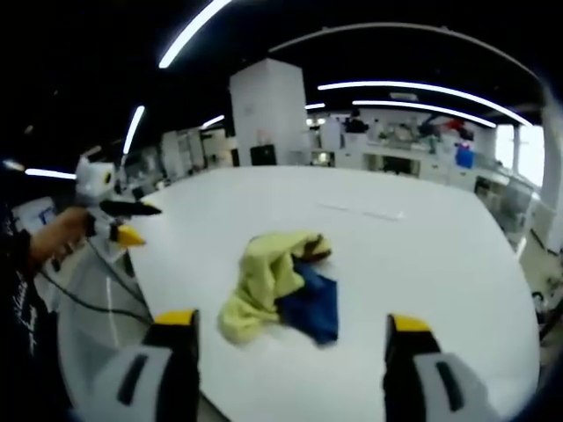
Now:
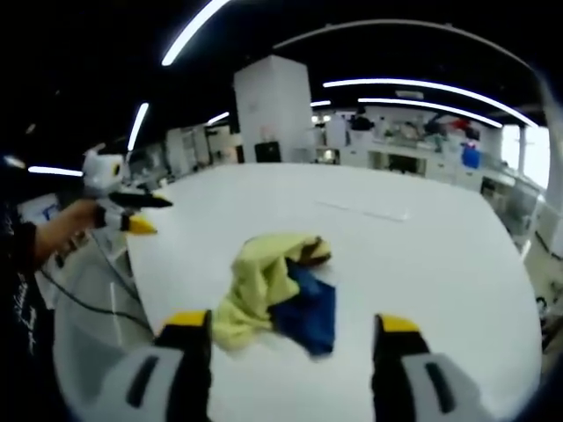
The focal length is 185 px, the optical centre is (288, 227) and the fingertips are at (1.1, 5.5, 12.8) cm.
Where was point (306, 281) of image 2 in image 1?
[309, 276]
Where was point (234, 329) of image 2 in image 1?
[242, 322]
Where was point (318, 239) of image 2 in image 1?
[320, 236]
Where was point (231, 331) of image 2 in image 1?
[240, 324]
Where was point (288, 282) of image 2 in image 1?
[294, 276]
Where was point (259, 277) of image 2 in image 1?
[267, 271]
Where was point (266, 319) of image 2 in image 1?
[273, 311]
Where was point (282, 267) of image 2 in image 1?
[288, 262]
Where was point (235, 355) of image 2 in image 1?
[243, 347]
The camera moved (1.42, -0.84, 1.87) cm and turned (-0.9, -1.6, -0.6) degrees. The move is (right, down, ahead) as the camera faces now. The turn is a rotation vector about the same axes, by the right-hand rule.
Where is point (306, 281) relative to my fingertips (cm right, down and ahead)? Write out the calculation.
In image 1: (309, 276)
Lens distortion: small
Without the rotation = (309, 276) rotated by (0.9, 1.6, 0.6) degrees = (314, 273)
Parallax in x = 314 − 306 = 8 px, too small to triangulate
Depth ≈ 26.1 cm
Right of the camera ≈ 2.6 cm
Down from the camera ≈ 7.8 cm
Offset = (right, down, depth) − fingertips = (2.6, 7.8, 26.1) − (1.1, 5.5, 12.8) = (1.5, 2.3, 13.3) cm
Between the fingers? no
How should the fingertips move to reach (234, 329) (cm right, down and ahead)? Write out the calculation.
In image 1: (242, 322)
Lens distortion: too large to triangulate
Depth ≈ 21.9 cm
Right of the camera ≈ -7.5 cm
Down from the camera ≈ 13.9 cm
Offset = (right, down, depth) − fingertips = (-7.5, 13.9, 21.9) − (1.1, 5.5, 12.8) = (-8.6, 8.4, 9.1) cm
Between the fingers? no
